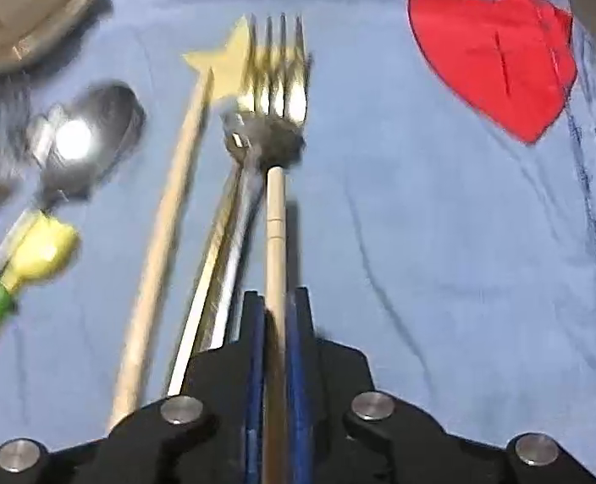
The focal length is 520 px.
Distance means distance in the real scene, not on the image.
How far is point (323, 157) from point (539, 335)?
0.290 feet

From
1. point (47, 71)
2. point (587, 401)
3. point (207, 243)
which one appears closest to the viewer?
point (587, 401)

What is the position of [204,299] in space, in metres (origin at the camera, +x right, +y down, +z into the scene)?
(-0.027, 0.017, 0.148)

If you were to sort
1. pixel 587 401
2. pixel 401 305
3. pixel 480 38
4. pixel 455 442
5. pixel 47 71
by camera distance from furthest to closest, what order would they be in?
pixel 47 71
pixel 480 38
pixel 401 305
pixel 587 401
pixel 455 442

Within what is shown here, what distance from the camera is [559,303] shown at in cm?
12.9

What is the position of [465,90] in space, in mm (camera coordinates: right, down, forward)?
(60, -53, 173)

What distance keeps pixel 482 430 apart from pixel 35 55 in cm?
23.9

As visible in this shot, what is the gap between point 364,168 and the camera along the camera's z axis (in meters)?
0.165

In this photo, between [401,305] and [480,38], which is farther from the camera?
[480,38]

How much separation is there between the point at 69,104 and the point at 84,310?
91mm

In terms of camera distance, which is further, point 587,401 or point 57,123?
point 57,123

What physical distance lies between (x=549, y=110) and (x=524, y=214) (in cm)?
4.5

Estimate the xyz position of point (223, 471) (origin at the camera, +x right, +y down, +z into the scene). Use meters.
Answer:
(-0.011, 0.034, 0.071)

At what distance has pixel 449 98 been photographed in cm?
17.3

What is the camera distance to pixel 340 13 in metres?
0.204

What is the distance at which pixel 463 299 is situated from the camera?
0.136 metres

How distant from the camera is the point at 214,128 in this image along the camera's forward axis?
187 millimetres

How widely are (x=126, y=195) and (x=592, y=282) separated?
15.4 cm

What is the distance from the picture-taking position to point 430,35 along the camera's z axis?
18.9 centimetres

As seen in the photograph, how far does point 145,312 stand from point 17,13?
0.164 metres

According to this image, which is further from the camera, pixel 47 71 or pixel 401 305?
pixel 47 71

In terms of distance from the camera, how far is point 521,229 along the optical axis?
5.65 inches

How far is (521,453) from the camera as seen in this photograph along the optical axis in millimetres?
71
